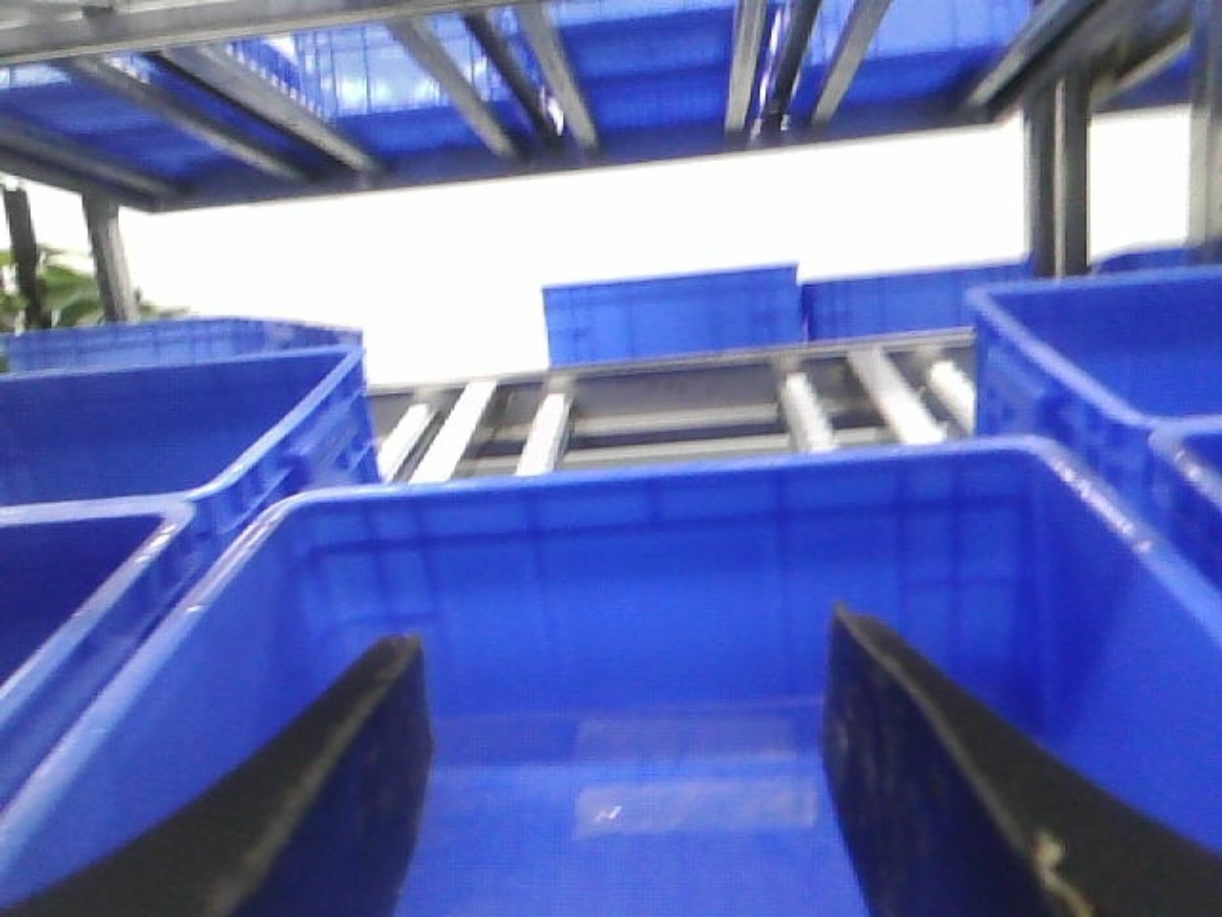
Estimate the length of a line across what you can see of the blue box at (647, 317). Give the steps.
True span ≈ 41.4 cm
Opposite edges: (548, 327), (799, 304)
Span in the image = √((799 - 548)² + (327 - 304)²) = 252 px
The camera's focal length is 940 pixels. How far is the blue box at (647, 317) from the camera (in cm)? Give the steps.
Distance from the camera = focal length × true span / span in the image = 940 × 41.4 / 252 = 154.4 cm
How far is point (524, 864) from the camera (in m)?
0.48
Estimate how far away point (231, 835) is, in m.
0.07
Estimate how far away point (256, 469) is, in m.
0.61
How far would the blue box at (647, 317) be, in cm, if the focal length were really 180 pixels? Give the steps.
Distance from the camera = focal length × true span / span in the image = 180 × 41.4 / 252 = 29.6 cm
